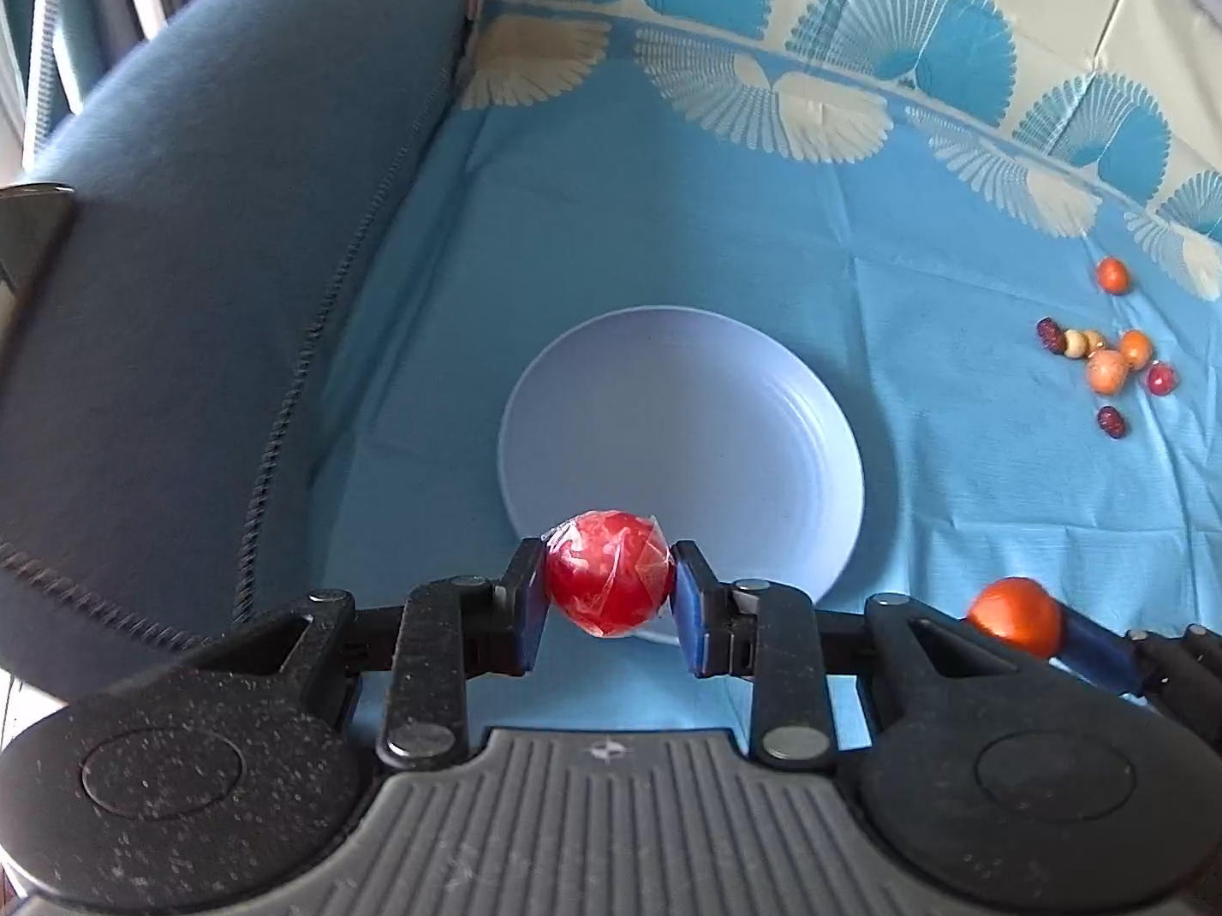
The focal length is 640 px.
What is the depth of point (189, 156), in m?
0.227
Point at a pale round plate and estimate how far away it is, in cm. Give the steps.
Location: (718, 412)
Opposite edges: (508, 399), (863, 479)
Size in pixels = √((863 - 508)² + (479 - 399)²) = 364 px
Actual size ≈ 19.6 cm
Distance = focal length · actual size / size in pixels = 640 · 19.6 / 364 = 34.5 cm
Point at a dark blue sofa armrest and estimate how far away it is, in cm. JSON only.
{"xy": [204, 309], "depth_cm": 22.3}
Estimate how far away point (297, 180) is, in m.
0.285
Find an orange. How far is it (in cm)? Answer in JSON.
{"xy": [1015, 615], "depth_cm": 16.2}
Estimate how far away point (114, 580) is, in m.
0.162
